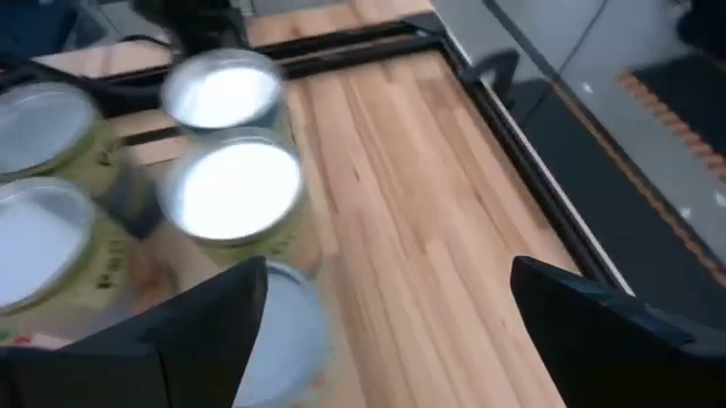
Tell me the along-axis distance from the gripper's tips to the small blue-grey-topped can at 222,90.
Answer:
Still 13.7 centimetres.
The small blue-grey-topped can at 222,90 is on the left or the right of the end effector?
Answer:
Left, no doubt.
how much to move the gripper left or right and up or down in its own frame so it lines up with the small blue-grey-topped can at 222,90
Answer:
Move the gripper 9.4 centimetres left and 4.4 centimetres up.
